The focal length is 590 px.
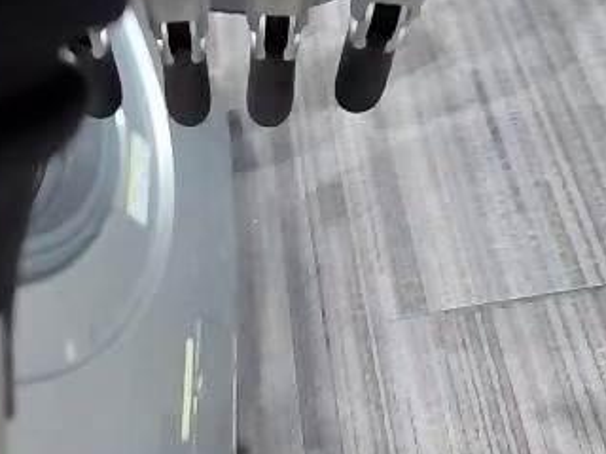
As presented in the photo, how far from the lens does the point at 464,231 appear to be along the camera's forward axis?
1.993 feet

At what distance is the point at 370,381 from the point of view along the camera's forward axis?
1.892 ft

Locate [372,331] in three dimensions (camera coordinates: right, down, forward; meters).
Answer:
(0.068, 0.105, 0.594)

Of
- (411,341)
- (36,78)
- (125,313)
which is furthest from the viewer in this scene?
(411,341)

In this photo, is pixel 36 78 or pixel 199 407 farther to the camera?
pixel 199 407

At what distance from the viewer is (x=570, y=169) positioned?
0.603 metres

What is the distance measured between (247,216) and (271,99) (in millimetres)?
516

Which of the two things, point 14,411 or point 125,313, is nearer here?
point 14,411

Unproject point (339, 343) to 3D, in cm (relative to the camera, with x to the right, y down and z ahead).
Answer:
(3.7, 11.8, 60.0)

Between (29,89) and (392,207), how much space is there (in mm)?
594

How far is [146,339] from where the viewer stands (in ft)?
1.475

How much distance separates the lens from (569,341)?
54.1 centimetres

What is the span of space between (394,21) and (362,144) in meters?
0.547

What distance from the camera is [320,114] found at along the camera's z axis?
72.7 centimetres

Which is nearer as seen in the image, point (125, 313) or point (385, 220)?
point (125, 313)

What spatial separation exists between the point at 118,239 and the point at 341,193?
29.8 cm

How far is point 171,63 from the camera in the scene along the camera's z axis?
0.566 feet

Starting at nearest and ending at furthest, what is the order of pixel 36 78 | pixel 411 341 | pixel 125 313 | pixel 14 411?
1. pixel 36 78
2. pixel 14 411
3. pixel 125 313
4. pixel 411 341

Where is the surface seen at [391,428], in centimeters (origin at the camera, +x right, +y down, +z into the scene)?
(8.1, 18.8, 55.5)

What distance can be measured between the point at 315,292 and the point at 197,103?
45.9cm

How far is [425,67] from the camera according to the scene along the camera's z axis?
2.317 ft

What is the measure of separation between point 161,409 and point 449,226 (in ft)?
1.103

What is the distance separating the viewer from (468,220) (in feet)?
2.004
